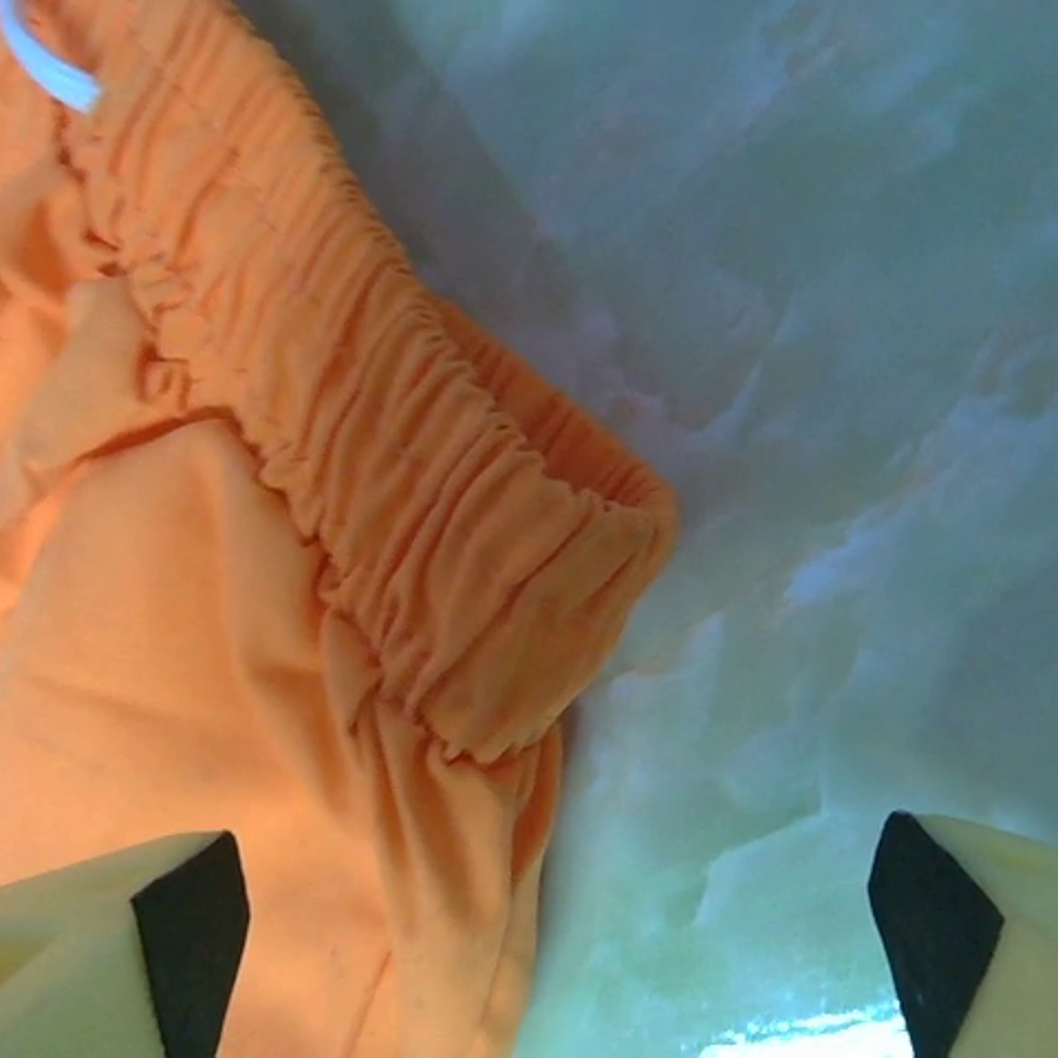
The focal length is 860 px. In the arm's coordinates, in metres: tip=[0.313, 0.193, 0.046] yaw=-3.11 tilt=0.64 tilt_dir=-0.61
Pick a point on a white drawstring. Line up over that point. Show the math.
White drawstring: pixel (67, 82)
Spot straight below the gripper: (683, 770)
Offset right in the image ≈ -0.082 m
Offset up in the image ≈ 0.104 m
Image right, in the arm's axes = (cos(yaw), sin(yaw)) = (cos(-3.11), sin(-3.11)) = (-1.000, -0.032)
Image up, in the arm's axes = (-sin(yaw), cos(yaw)) = (0.032, -1.000)
Move = offset right × image right + offset up × image up = -0.082 × (-1.000, -0.032) + 0.104 × (0.032, -1.000) = (0.085, -0.101) m
New position = tip + move = (0.313, 0.193) + (0.085, -0.101) = (0.398, 0.092) m
Distance to move = √(0.085² + (-0.101)²) = 0.132 m
Lined up before the move (within 0.02 m)? 0.132 ≥ 0.02, so no
